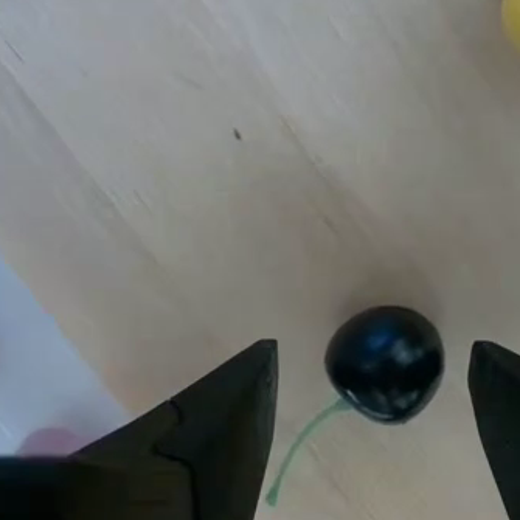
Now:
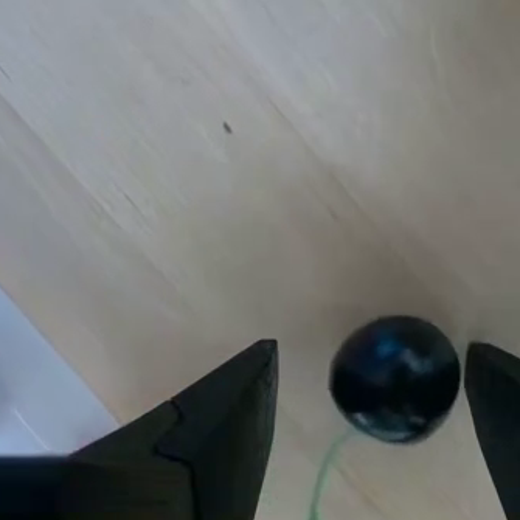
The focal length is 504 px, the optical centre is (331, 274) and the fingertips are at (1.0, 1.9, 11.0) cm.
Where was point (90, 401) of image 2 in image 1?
[85, 374]
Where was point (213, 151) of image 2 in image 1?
[221, 154]
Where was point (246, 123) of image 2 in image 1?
[255, 132]
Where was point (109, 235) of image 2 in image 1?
[109, 221]
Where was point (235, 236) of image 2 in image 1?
[232, 232]
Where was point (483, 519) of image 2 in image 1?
[439, 501]
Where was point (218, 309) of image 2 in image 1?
[209, 297]
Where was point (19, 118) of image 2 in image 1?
[34, 102]
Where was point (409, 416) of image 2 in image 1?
[393, 400]
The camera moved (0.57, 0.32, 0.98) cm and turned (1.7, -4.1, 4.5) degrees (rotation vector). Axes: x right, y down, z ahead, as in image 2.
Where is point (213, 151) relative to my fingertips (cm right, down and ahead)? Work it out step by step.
Match in image 1: (221, 154)
Lens distortion: small
Without the rotation = (221, 154) rotated by (-1.7, 4.1, -4.5) degrees = (251, 179)
Parallax in x = 251 − 213 = 38 px
Pixels from centre = 251 − 331 = -80 px
Depth = (focal length × move right − pixels from centre × move ahead) ÷ parallax = (504 × 0.57 − (-80) × 0.98) ÷ 38 = (287.28 − (-78.4)) ÷ 38 = 365.68 ÷ 38 = 9.6 cm
Right of the camera = (x − centre x) × depth ÷ focal length = (213 − 331) × 9.6 ÷ 504 = -2.2 cm
Down from the camera = (y − centre y) × depth ÷ focal length = (151 − 274) × 9.6 ÷ 504 = -2.3 cm
From the fingertips = (right, down, depth) − fingertips = (-2.2, -2.3, 9.6) − (1.0, 1.9, 11.0) = (-3.2, -4.2, -1.4) cm
Between the fingers? no
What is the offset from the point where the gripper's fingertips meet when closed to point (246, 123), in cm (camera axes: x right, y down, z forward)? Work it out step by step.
Match in image 1: (255, 132)
Lens distortion: small
Without the rotation = (255, 132) rotated by (-1.7, 4.1, -4.5) degrees = (282, 154)
Parallax in x = 282 − 246 = 36 px
Pixels from centre = 282 − 331 = -49 px
Depth = (focal length × move right − pixels from centre × move ahead) ÷ parallax = (504 × 0.57 − (-49) × 0.98) ÷ 36 = (287.28 − (-48.02)) ÷ 36 = 335.3 ÷ 36 = 9.3 cm
Right of the camera = (x − centre x) × depth ÷ focal length = (246 − 331) × 9.3 ÷ 504 = -1.6 cm
Down from the camera = (y − centre y) × depth ÷ focal length = (123 − 274) × 9.3 ÷ 504 = -2.8 cm
From the fingertips = (right, down, depth) − fingertips = (-1.6, -2.8, 9.3) − (1.0, 1.9, 11.0) = (-2.6, -4.7, -1.7) cm
Between the fingers? no
